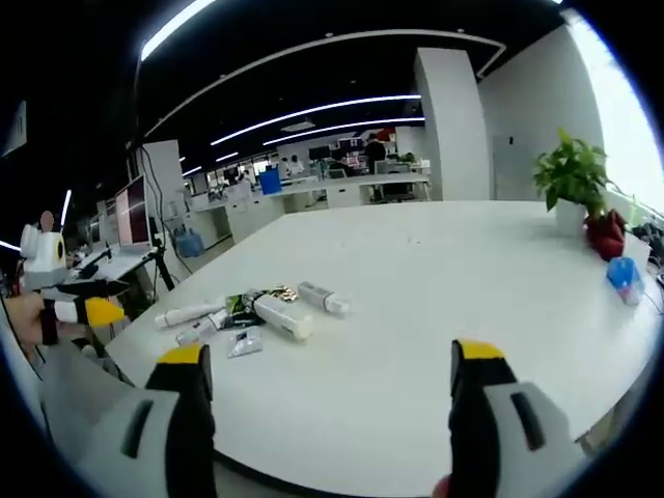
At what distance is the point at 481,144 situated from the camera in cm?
198.1

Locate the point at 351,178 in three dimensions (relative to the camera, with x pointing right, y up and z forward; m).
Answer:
(0.322, 1.044, 3.169)

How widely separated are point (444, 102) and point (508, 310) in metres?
2.682

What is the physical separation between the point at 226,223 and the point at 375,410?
4.220 metres

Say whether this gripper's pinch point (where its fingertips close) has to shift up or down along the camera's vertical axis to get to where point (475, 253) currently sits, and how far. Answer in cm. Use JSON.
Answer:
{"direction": "up", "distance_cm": 4.1}

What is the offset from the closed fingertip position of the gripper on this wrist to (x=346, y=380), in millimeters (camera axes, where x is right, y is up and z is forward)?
(9, -110, 109)

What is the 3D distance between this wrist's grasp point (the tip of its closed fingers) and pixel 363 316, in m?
0.233

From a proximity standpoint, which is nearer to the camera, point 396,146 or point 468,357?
point 468,357

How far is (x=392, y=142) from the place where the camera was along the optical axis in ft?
17.033

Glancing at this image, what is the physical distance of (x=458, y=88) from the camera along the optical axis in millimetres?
1751

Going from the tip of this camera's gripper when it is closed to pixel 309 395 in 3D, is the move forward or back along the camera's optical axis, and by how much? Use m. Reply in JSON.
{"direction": "forward", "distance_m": 0.093}

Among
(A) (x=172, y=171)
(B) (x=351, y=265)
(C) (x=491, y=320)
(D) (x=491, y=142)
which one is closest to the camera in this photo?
(C) (x=491, y=320)

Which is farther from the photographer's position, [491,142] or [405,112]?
[405,112]

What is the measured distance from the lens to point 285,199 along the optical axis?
3096mm

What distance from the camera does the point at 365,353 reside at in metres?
0.275

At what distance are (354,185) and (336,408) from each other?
2.348 metres

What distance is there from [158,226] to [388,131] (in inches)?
233.26

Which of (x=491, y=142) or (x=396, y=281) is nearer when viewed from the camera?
(x=396, y=281)

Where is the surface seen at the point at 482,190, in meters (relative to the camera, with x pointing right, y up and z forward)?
(1.963, 0.740, 2.222)

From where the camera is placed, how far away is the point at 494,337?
0.230m

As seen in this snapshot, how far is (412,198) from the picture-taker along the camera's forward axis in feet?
9.859

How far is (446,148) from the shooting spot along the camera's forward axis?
2149 millimetres

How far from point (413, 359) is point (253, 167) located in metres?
6.112

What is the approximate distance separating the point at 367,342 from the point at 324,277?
230mm

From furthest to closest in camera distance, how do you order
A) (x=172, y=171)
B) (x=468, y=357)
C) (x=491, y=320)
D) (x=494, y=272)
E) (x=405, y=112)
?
(x=405, y=112)
(x=172, y=171)
(x=494, y=272)
(x=491, y=320)
(x=468, y=357)

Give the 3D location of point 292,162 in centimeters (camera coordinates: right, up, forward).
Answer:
(-105.4, 239.4, 569.8)

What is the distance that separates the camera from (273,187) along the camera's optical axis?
9.602 ft
